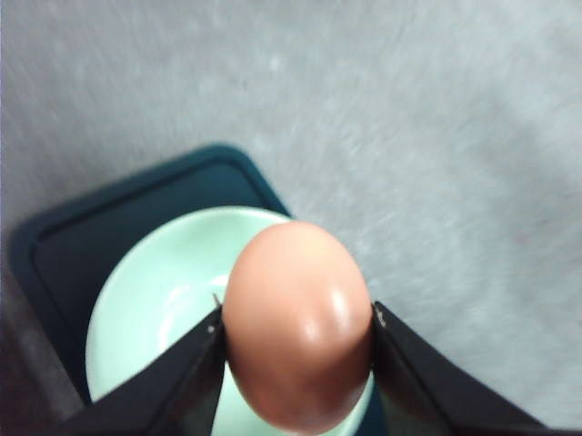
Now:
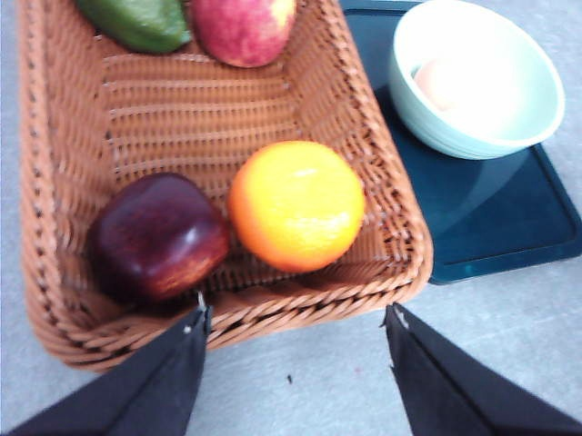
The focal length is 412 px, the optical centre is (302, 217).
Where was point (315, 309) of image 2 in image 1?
out of view
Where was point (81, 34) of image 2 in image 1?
out of view
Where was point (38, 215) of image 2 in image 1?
out of view
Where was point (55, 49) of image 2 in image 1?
out of view
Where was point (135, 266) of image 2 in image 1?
out of view
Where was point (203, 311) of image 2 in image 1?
on the gripper
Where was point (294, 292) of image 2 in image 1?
out of view
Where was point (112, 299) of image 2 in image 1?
out of view
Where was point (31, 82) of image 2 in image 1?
out of view
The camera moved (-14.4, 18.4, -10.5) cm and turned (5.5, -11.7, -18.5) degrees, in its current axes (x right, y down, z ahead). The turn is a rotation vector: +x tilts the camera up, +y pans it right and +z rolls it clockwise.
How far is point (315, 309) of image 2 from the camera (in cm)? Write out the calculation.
Match in image 1: out of view, so can't triangulate
Estimated depth ≈ 20.1 cm
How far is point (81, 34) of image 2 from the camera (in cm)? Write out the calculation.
Match in image 1: out of view, so can't triangulate
Estimated depth ≈ 27.2 cm
